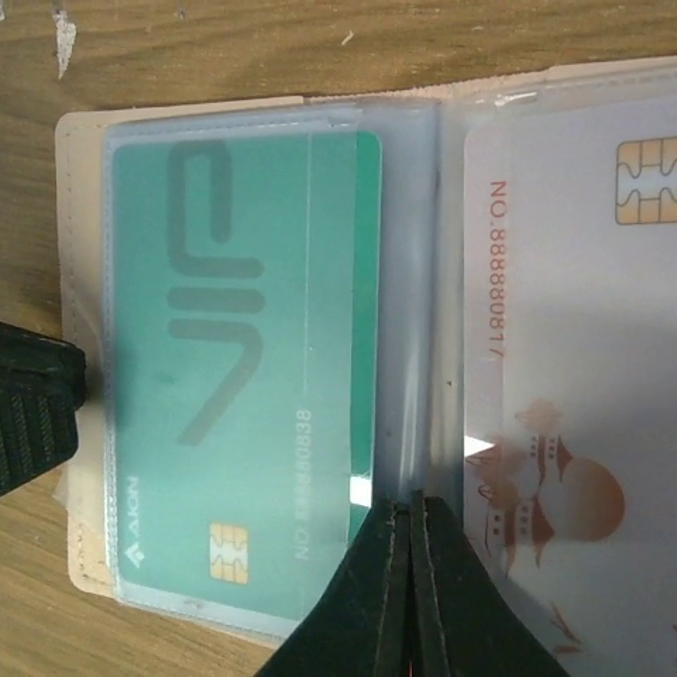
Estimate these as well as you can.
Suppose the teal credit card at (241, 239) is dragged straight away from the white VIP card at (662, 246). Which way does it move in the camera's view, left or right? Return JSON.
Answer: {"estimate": "left"}
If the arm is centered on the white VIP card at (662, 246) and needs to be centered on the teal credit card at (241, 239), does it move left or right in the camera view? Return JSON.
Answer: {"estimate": "left"}
